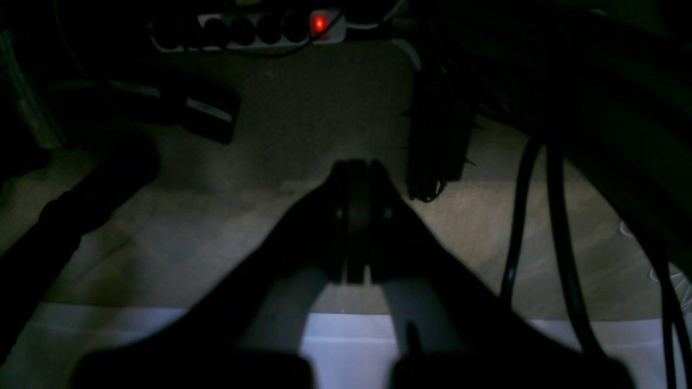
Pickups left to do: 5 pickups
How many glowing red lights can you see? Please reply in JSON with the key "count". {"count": 1}
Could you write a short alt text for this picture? A dim view past a dark gripper of a floor with black cables and a power strip.
Which is closer to the camera if you compare the red light at (320, 25) and the point at (277, 161)? The red light at (320, 25).
Depth reading at the point at (623, 308)? 95.3 centimetres.
Which is farther from the spot the photo was taken from, the point at (403, 170) or the point at (374, 97)? The point at (403, 170).
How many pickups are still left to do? There are 5 pickups left to do.
How far away does the point at (341, 105) sit from the point where this was shot? 58.8 centimetres.
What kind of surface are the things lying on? They are on a dimly lit, dull greyish-brown surface that looks like a floor.
